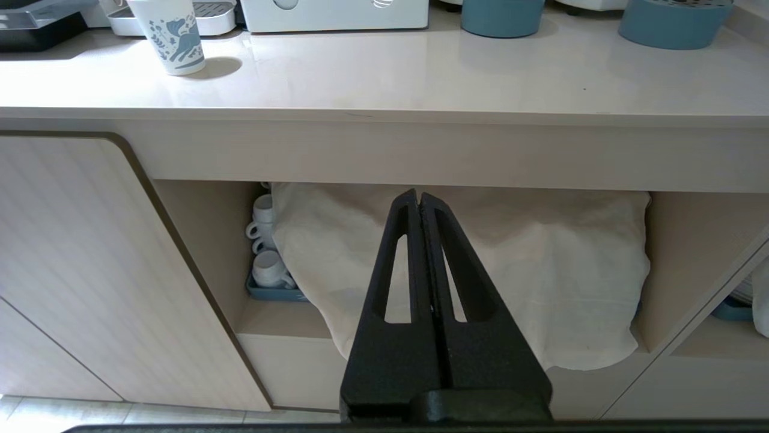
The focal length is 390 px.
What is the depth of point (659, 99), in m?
0.435
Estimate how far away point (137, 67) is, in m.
0.545
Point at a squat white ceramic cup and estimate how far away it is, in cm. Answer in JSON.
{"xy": [182, 44], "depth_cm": 49.1}
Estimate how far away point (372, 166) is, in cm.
49.0
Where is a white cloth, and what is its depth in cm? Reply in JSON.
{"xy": [556, 239], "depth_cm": 69.6}
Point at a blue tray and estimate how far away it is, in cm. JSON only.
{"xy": [289, 295], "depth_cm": 83.6}
